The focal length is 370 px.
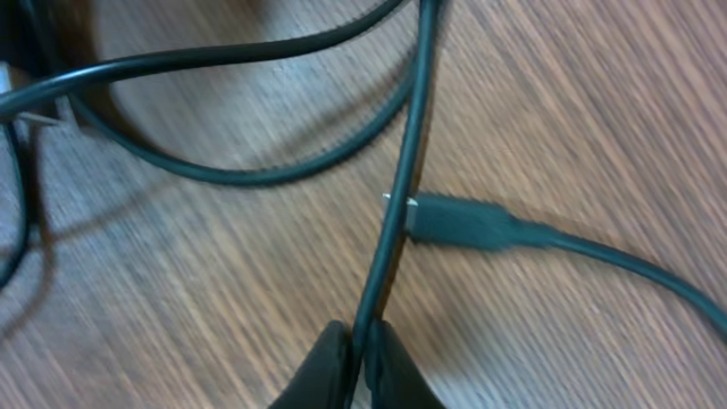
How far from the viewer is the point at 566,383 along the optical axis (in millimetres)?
97

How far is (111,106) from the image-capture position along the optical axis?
98 millimetres

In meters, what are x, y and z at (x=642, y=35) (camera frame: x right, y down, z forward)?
(0.073, -0.043, 0.094)

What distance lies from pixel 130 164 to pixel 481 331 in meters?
0.104

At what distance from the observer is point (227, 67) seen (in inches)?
3.81

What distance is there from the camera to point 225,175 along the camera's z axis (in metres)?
0.096

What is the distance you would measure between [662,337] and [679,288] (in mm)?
14

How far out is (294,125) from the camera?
9.7cm

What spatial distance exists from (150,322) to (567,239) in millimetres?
112

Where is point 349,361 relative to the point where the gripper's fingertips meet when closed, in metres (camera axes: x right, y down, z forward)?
(-0.003, 0.006, 0.000)

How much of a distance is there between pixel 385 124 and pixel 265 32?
0.040 m

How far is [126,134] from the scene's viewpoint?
0.098 m

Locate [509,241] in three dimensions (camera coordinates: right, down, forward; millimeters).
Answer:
(38, 10, 92)

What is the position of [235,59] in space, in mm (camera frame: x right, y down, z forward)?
(-27, -32, 81)

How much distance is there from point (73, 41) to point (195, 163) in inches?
1.84

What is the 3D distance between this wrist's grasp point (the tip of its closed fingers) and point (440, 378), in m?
0.025

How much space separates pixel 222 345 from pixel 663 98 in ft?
0.436

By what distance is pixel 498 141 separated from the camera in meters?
0.095

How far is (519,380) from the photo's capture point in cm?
9.7

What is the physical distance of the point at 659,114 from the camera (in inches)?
3.71

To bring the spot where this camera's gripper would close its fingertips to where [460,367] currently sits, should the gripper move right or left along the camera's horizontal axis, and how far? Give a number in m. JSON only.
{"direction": "right", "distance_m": 0.027}
